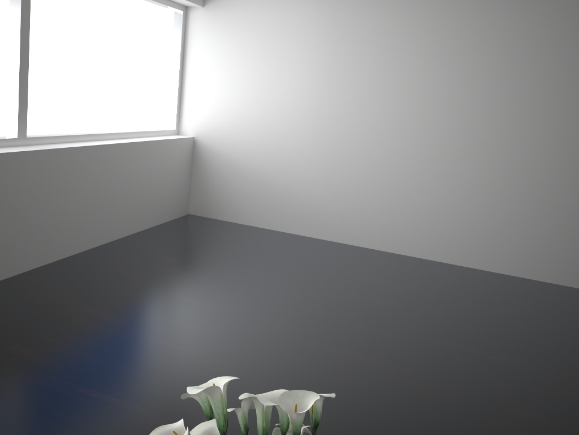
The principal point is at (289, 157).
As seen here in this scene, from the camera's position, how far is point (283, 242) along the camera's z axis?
4.84 m

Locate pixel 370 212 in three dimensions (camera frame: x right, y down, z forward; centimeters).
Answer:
(79, 53, 488)

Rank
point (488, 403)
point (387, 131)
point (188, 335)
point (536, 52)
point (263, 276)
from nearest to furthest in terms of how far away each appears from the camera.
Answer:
point (488, 403), point (188, 335), point (263, 276), point (536, 52), point (387, 131)

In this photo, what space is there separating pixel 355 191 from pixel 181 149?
6.18 feet

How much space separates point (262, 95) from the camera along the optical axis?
203 inches

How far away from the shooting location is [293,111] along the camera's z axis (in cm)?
507

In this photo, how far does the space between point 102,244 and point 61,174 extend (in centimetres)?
82

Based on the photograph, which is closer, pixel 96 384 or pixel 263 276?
pixel 96 384

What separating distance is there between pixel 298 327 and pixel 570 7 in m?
3.41

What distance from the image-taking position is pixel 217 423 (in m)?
1.04

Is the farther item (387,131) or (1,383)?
(387,131)

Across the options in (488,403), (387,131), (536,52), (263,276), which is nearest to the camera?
(488,403)

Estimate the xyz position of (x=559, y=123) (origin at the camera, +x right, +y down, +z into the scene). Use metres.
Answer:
(2.30, -0.29, 4.25)

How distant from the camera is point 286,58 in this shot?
5041mm

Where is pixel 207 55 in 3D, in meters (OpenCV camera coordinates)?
(-0.88, -1.09, 5.35)

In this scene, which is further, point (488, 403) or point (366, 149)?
point (366, 149)

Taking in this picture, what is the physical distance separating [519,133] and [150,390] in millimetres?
3601

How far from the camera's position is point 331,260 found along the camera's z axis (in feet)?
14.5

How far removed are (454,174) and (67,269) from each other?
3.34 m

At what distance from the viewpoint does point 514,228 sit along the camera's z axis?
14.6 ft

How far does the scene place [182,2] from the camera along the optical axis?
16.9ft

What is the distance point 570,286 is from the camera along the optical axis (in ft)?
14.2

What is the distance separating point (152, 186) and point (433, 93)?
111 inches
